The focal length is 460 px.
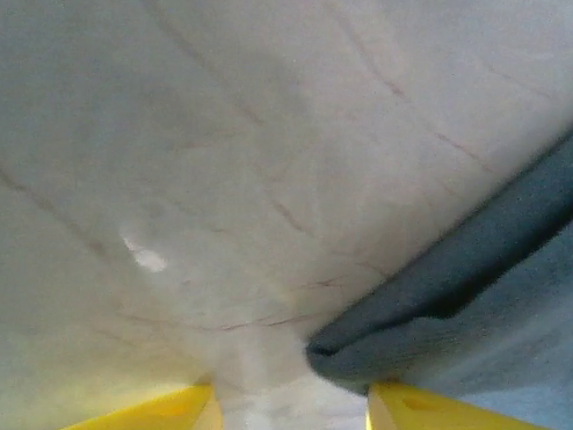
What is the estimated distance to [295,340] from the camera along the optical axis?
8.7cm

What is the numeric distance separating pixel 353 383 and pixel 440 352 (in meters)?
0.018

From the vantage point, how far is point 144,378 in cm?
7.8

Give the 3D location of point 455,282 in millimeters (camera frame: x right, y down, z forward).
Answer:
(32, 13, 84)

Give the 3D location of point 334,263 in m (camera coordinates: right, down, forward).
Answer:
(0.008, 0.008, 0.077)

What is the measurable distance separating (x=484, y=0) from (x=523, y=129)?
2.5cm

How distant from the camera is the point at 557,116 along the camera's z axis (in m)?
0.075

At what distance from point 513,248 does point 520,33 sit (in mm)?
39

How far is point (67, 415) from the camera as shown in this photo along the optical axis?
76mm

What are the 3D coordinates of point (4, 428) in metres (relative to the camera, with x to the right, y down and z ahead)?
(-0.046, 0.035, 0.073)

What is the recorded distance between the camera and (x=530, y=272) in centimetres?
8.4

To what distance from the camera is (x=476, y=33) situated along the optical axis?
0.059 m

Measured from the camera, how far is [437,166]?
0.072 m

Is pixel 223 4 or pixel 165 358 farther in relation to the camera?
pixel 165 358

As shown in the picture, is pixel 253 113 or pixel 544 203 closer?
pixel 253 113

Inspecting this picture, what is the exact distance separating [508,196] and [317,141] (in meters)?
0.040

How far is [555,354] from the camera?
108mm

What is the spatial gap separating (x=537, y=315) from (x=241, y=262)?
0.061 meters

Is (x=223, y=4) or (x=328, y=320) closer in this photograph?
(x=223, y=4)

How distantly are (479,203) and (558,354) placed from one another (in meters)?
0.056

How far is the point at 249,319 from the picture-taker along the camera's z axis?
0.256 ft
